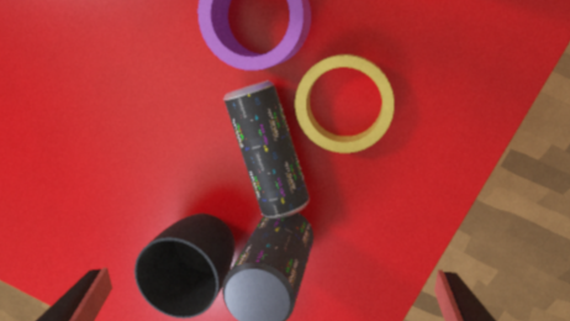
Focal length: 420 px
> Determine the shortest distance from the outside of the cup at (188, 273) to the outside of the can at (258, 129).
0.05 m
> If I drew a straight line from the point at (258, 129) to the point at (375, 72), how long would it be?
0.12 m
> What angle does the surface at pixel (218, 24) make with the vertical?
0 deg
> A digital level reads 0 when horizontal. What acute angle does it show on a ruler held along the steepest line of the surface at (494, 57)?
0 deg
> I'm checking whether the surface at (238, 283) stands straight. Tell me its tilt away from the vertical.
90 deg
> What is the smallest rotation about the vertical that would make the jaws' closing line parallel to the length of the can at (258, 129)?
73 deg
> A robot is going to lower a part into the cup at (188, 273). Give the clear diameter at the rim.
0.09 m
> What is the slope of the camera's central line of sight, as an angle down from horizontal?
69 deg
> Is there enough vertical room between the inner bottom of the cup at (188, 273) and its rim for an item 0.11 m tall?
nope
